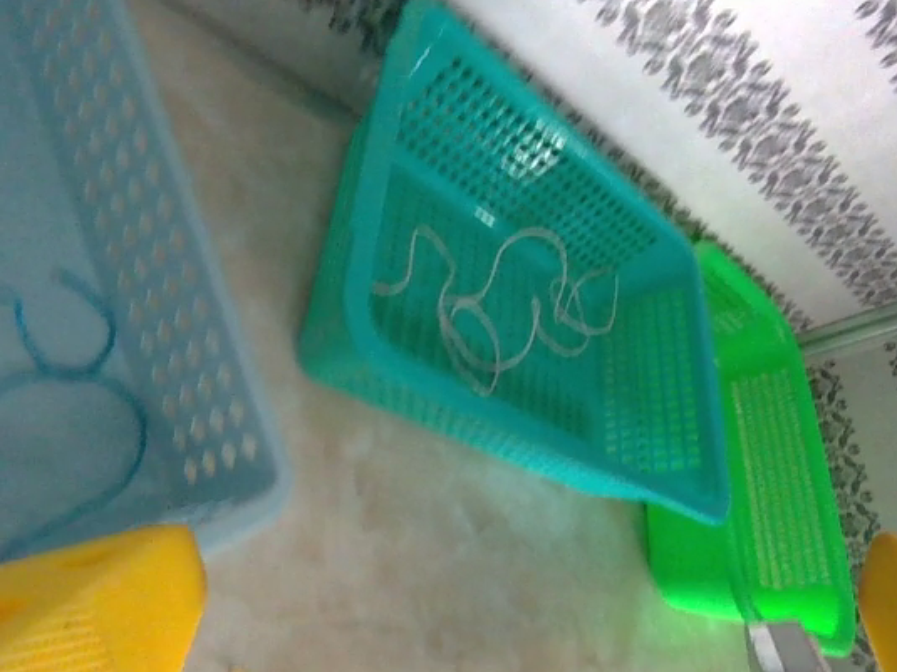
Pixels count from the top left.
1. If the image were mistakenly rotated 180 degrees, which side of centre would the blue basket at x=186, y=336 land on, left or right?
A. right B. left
A
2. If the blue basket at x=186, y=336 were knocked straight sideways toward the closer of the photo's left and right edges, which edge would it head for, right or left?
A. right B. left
B
